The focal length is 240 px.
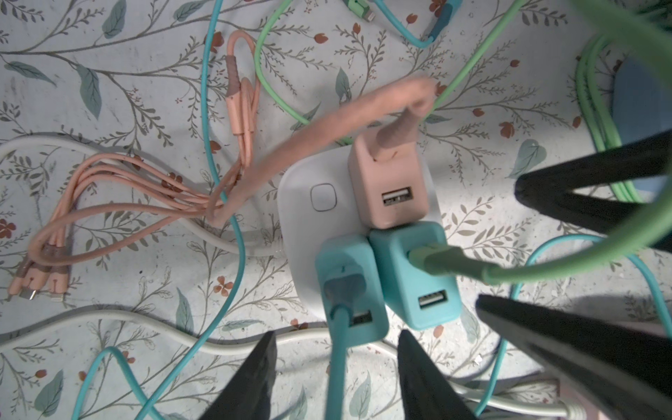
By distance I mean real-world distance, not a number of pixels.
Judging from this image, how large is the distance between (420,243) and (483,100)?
141 millimetres

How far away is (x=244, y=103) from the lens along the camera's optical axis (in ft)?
0.464

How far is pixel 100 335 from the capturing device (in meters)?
0.173

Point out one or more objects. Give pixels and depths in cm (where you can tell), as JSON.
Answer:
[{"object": "light green cable", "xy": [473, 270]}, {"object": "pink cable", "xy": [327, 120]}, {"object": "white rounded plastic socket block", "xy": [302, 225], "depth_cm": 14.5}, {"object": "teal cable", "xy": [336, 363]}, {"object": "pink square plug", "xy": [387, 186], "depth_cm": 9.9}, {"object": "teal square plug", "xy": [351, 287]}]

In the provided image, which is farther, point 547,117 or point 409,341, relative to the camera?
point 547,117

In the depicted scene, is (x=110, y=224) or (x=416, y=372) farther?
(x=110, y=224)

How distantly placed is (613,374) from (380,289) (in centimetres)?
6.4

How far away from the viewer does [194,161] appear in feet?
0.577

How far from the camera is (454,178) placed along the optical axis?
175 mm

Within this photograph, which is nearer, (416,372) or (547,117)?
(416,372)

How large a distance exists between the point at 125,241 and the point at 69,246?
50 millimetres

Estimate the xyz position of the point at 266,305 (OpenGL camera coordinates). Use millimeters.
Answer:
(-51, -65, -174)

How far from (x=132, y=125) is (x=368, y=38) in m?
0.187

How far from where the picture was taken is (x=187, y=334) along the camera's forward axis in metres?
0.171

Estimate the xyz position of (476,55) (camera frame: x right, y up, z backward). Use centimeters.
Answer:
(10.2, 10.5, -17.2)

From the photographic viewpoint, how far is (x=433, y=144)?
17.6cm

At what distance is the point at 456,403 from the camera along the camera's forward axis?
0.061 meters

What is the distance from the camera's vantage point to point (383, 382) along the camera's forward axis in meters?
0.173
